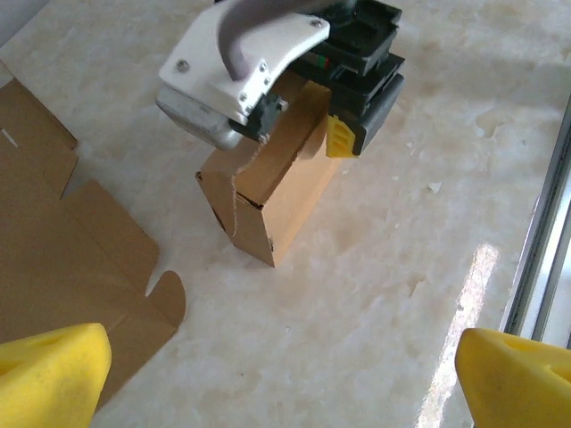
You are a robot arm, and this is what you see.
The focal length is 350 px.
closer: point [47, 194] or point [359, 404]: point [359, 404]
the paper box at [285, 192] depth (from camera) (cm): 25
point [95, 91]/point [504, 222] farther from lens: point [95, 91]
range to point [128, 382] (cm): 32
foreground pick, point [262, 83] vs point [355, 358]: point [262, 83]
